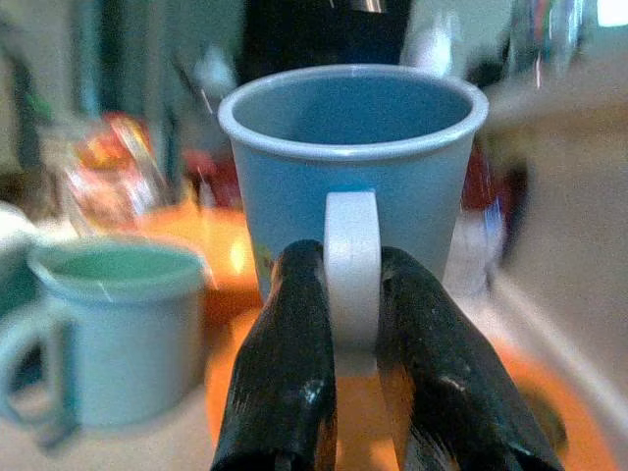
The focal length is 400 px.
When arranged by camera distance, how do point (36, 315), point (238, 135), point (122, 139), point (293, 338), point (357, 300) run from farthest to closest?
point (122, 139), point (36, 315), point (238, 135), point (357, 300), point (293, 338)

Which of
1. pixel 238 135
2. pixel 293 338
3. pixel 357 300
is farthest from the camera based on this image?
pixel 238 135

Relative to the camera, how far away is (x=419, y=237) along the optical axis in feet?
0.387

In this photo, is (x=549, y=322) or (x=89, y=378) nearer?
(x=89, y=378)

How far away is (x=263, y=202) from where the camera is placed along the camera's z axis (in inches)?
4.72

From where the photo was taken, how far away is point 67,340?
0.174 meters

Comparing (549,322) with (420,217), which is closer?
(420,217)

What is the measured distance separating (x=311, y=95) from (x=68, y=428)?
0.615 feet

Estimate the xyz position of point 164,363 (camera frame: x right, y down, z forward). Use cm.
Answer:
(-7.7, 6.8, 20.2)

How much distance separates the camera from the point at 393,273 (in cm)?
7.8

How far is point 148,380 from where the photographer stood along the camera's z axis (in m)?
0.196

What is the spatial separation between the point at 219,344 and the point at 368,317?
0.632 ft

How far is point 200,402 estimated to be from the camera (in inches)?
8.43

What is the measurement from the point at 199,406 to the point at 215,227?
23.4 centimetres

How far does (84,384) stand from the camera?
182 mm

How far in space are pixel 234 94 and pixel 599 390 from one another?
10.24 inches

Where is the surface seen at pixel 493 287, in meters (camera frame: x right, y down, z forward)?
(0.196, 0.061, 0.434)

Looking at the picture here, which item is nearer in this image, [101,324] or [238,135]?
[238,135]

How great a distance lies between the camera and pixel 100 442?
18.1 cm

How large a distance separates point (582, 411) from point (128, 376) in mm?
249

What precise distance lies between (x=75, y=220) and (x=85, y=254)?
327mm

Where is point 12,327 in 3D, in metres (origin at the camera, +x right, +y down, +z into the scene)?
(-0.129, 0.041, 0.169)

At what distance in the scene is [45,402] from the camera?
19.9 cm
